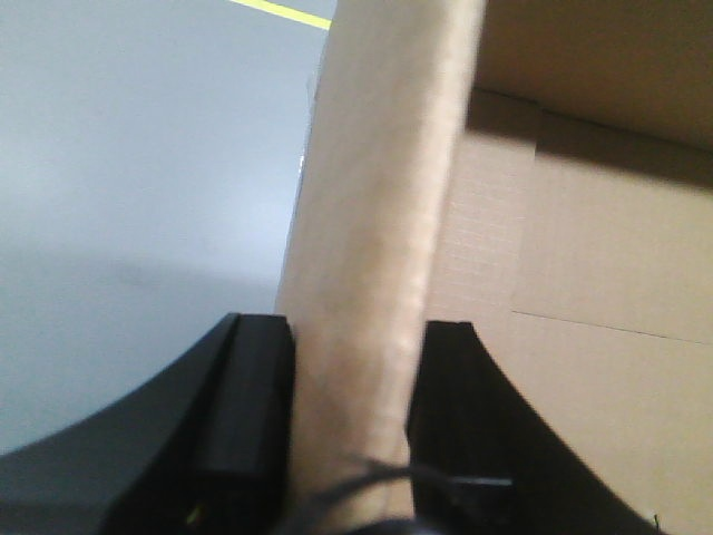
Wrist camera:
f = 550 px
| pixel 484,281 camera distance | 331 millimeters. |
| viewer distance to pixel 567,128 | 361 millimeters. |
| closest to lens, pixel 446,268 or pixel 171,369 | Pixel 171,369. |
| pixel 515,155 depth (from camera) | 347 millimeters. |
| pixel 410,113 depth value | 85 millimeters. |
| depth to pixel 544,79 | 316 millimeters. |
